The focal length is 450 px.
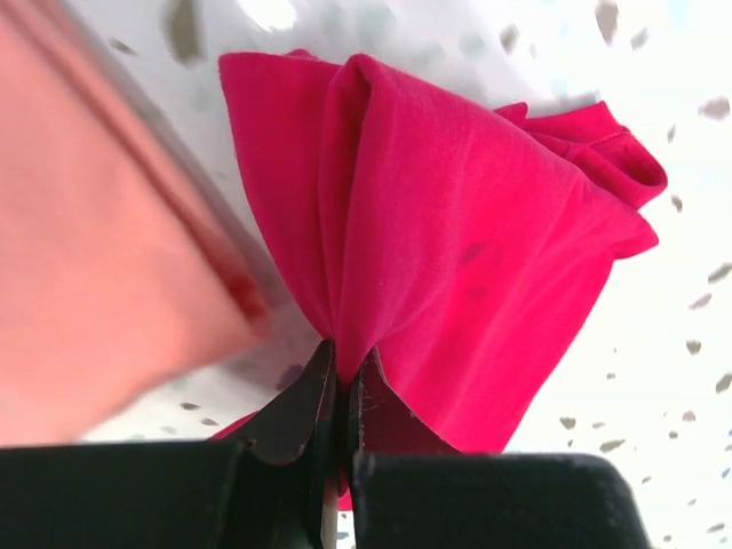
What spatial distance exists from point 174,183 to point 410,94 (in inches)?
4.08

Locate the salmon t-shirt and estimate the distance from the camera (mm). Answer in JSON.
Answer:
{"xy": [104, 253], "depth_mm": 181}

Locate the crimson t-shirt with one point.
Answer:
(458,229)

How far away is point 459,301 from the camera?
219 millimetres

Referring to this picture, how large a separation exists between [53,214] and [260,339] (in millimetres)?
97

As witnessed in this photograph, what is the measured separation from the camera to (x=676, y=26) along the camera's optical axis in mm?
218

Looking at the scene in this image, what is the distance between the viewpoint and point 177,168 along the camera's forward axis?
19.3 cm

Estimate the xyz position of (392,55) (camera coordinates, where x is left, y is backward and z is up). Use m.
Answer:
(-0.009, -0.196, 0.099)

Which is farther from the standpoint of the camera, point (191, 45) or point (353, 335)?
point (191, 45)

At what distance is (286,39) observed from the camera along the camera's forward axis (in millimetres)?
185

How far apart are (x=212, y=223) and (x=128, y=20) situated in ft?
0.275

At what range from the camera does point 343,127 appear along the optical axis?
158 mm

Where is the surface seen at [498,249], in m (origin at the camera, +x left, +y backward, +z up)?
(-0.060, -0.214, 0.014)

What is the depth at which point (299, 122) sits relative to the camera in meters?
0.167

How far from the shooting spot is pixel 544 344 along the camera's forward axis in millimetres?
269

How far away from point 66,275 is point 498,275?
0.191 m

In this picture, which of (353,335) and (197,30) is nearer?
(353,335)

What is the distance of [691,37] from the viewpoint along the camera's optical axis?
22.2cm

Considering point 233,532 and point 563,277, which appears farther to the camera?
point 563,277
